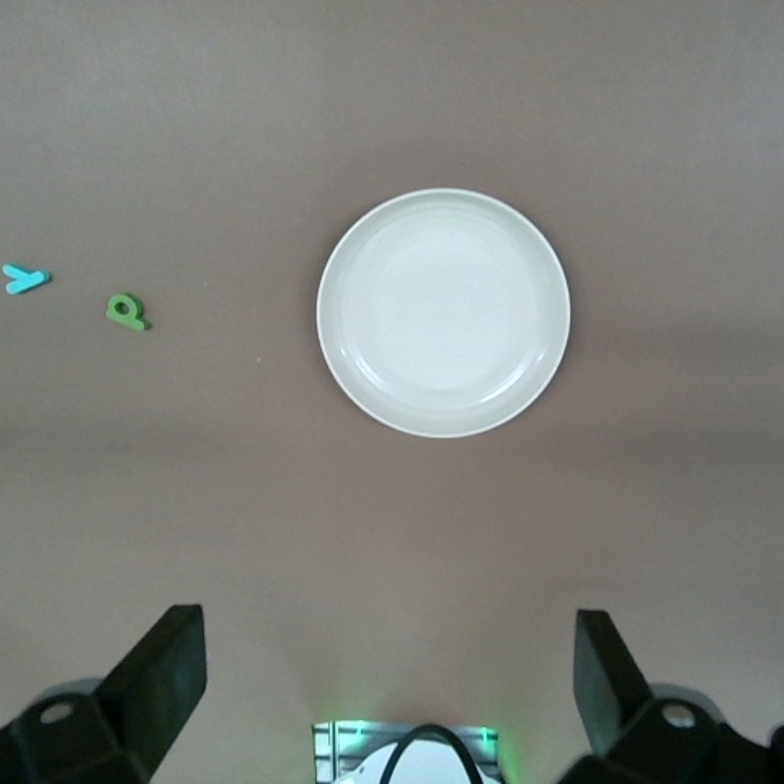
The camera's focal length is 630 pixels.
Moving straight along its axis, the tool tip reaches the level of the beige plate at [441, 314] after thirty-six centimetres.
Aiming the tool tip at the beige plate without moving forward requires two centimetres to the right and eight centimetres up.
